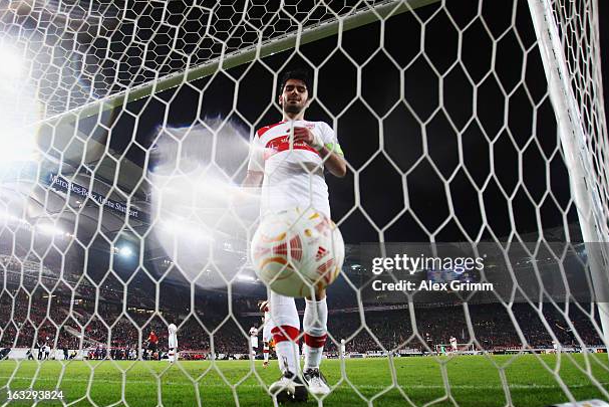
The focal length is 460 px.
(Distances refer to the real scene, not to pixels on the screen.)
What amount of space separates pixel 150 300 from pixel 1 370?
32.0 ft

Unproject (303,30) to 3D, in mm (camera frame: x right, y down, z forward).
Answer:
(-5, -871, 2315)

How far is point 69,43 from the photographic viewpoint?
273 cm

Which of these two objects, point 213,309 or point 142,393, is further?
point 213,309

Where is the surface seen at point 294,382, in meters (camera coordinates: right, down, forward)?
(-0.04, 0.66, 1.69)

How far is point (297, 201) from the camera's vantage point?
1.85 meters

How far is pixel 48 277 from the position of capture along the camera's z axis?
535 inches

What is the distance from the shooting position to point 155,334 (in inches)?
492

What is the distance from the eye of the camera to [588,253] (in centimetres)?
149

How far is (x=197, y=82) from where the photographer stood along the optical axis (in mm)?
4444

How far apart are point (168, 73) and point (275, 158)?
124 cm

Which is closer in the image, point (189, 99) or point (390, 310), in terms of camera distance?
point (189, 99)

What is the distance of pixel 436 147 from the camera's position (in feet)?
42.4

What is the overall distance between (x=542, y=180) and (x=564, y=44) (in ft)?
41.6

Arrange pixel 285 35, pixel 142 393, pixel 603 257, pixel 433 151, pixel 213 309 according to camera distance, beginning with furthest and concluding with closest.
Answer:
pixel 213 309 > pixel 433 151 > pixel 142 393 > pixel 285 35 > pixel 603 257

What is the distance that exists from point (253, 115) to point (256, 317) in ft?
42.6

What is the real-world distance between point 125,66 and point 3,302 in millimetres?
10052

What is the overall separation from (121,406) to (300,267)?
4.28 ft

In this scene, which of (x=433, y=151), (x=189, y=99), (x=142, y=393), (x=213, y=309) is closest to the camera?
(x=142, y=393)

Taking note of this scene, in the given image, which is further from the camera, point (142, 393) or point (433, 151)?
point (433, 151)

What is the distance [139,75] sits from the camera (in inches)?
117

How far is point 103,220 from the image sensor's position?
580 inches

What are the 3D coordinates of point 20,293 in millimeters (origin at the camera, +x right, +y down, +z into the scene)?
(-7553, 2403, 12201)
